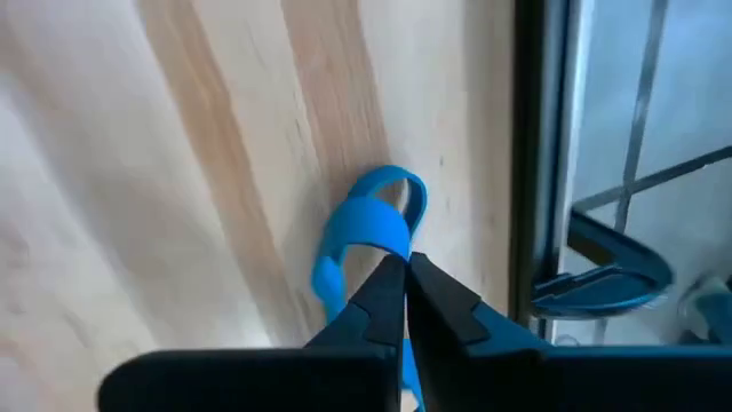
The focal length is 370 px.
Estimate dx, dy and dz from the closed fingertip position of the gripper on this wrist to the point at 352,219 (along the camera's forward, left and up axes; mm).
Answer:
(40, 19, 13)

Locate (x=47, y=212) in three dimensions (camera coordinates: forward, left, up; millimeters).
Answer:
(126, 112, -2)

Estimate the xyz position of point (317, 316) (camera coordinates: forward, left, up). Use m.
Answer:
(0.186, 0.028, -0.055)

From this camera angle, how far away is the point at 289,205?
0.158 metres

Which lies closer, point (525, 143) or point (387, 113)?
point (387, 113)

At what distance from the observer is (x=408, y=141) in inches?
6.58

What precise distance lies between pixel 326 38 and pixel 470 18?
0.063 meters

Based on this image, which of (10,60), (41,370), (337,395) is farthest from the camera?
(41,370)

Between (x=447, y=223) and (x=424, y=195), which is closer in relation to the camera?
(x=424, y=195)

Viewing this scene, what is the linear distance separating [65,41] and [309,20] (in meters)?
0.075

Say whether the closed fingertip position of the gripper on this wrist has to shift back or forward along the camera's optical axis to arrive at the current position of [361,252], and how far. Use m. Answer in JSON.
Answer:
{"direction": "forward", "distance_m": 0.069}

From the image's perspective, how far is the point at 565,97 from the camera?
6.68 inches

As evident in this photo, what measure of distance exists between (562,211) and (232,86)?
171mm

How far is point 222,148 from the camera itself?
139 millimetres

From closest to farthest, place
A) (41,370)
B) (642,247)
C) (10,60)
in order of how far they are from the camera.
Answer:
(10,60), (41,370), (642,247)

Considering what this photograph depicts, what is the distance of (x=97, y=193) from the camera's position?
0.425ft

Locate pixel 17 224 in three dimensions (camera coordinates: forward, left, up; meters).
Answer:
(0.124, 0.120, -0.006)

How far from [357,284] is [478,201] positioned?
76mm

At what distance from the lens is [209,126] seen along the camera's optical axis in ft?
0.441

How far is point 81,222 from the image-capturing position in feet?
0.430

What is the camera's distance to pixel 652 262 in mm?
223

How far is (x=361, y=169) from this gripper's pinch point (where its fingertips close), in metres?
0.066

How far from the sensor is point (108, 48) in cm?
11.5

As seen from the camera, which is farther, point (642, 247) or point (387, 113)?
point (642, 247)

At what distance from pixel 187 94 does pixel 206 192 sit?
37 mm

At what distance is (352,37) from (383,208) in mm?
68

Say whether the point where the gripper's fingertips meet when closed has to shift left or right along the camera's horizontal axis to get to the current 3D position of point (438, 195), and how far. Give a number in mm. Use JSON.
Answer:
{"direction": "right", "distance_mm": 22}
